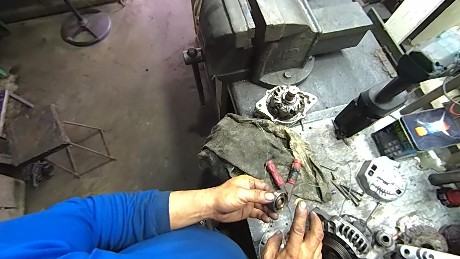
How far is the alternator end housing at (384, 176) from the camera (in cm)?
57.0
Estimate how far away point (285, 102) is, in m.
0.556
